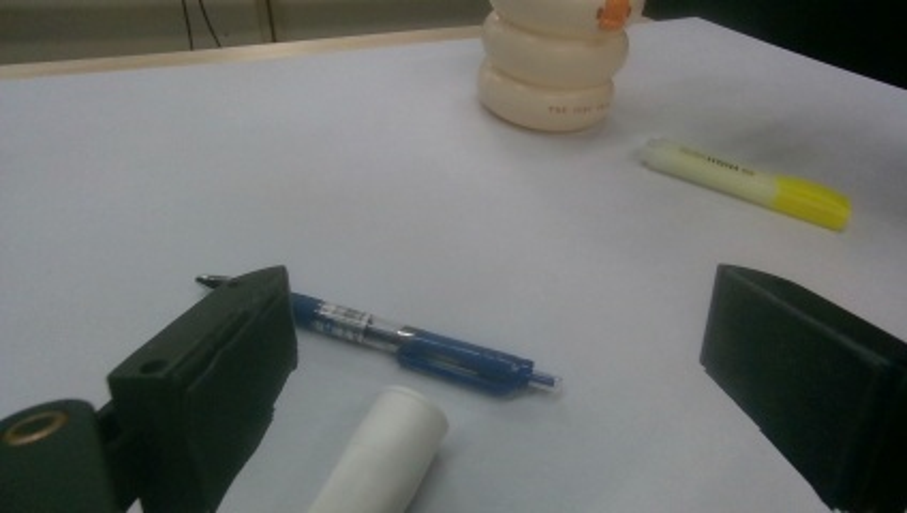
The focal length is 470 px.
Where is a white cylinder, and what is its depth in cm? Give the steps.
Pixel: (381, 454)
Opposite edges: (349, 444), (419, 485)
Apparent span = √((419 - 349)² + (485 - 444)²) = 81 px
Physical span ≈ 2.3 cm
Depth = focal length · physical span / apparent span = 470 · 2.3 / 81 = 13.3 cm
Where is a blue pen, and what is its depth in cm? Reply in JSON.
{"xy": [418, 347], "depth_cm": 17.4}
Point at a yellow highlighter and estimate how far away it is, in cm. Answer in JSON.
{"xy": [749, 184], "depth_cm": 28.2}
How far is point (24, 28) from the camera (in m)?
1.063
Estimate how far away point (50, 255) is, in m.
0.204
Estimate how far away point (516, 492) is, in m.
0.146
